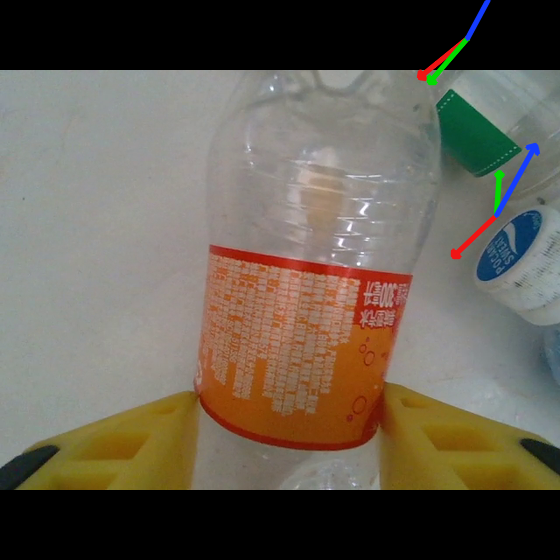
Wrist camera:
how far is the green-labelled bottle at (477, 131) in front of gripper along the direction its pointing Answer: 2.0 in.
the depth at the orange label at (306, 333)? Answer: 2.9 in.
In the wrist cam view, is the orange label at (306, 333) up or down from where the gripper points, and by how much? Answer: Up: 1.2 in.
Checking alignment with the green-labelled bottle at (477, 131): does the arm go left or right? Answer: Right.
